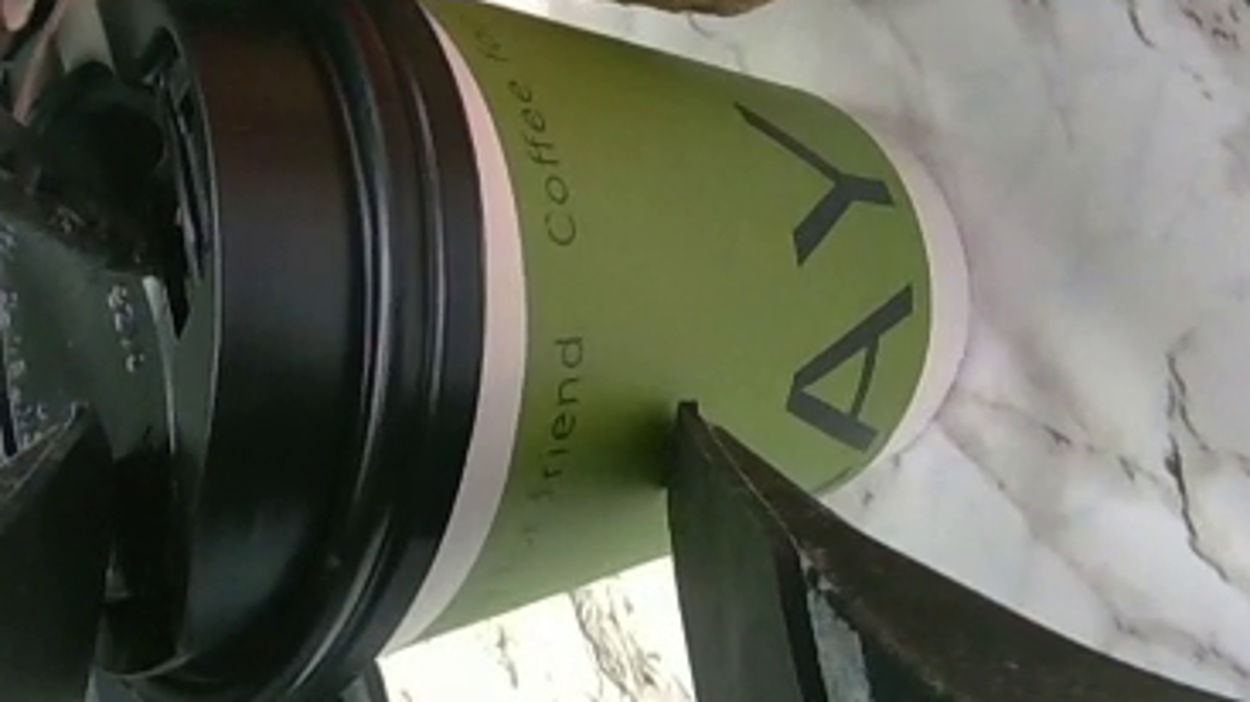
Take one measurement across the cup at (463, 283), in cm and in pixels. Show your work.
Actual size ≈ 12.0 cm
Edges: (68, 344), (944, 209)
Size in the image = √((944 − 68)² + (344 − 209)²) = 886 px
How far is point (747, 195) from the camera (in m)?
0.16
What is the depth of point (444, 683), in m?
0.30
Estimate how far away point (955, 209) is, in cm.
19.6
